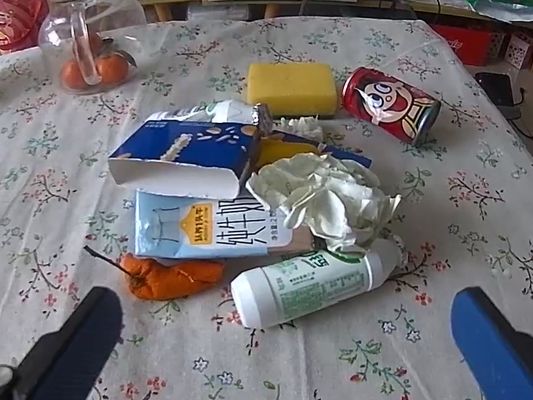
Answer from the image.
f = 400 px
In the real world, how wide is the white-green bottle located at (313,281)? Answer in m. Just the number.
0.037
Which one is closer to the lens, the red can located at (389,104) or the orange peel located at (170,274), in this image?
orange peel
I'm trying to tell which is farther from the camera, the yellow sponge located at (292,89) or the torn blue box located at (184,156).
yellow sponge
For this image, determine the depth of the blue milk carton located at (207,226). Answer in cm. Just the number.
25.4
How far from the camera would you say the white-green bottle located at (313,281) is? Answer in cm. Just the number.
23.2
